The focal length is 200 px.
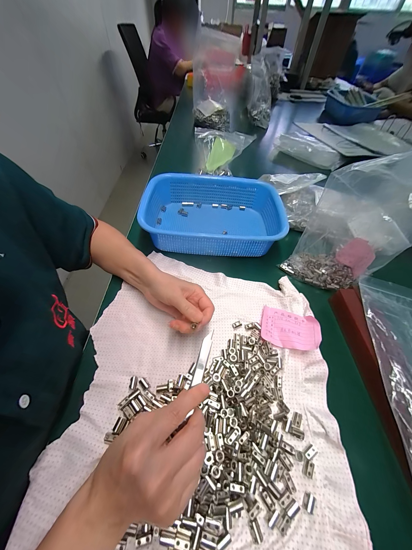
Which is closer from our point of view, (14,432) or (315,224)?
(14,432)

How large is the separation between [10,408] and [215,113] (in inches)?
39.35

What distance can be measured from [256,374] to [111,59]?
8.277 ft

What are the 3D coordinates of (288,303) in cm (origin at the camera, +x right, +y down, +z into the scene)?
(14.5, 5.0, 34.6)

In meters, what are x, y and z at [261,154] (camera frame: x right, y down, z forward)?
(0.231, -0.500, 0.824)

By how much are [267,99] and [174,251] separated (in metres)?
0.991

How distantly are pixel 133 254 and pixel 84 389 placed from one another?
0.665 feet

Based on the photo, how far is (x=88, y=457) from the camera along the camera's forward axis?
217 mm

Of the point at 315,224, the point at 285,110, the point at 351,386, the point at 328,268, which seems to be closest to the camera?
the point at 351,386

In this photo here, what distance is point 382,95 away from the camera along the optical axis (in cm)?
106.2

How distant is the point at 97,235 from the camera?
360 mm

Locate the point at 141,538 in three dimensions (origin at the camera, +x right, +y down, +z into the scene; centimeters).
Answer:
(-6.0, 24.6, 18.5)

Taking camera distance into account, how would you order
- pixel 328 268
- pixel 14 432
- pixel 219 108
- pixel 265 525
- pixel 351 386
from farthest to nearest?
pixel 219 108 > pixel 328 268 > pixel 351 386 > pixel 265 525 > pixel 14 432

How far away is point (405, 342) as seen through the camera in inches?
10.88

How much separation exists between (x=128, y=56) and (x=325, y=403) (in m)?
2.486

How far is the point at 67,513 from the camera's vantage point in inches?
6.29

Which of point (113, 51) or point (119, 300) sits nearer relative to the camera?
point (119, 300)

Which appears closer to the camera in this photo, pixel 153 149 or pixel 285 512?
pixel 285 512

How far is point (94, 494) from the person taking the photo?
15.7cm

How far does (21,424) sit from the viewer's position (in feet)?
0.547

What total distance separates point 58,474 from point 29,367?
0.438ft

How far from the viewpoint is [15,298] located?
0.173 metres

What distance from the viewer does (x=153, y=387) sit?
0.866 feet
